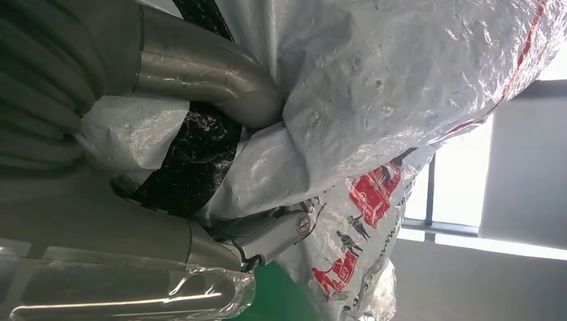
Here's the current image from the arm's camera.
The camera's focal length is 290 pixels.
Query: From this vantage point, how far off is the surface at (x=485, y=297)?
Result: approx. 2049 millimeters
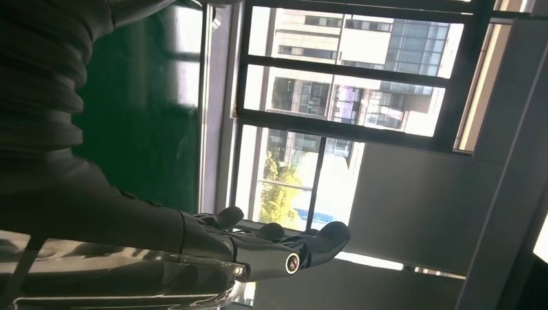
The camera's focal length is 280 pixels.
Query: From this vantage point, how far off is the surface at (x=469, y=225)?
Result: approx. 2148 millimeters
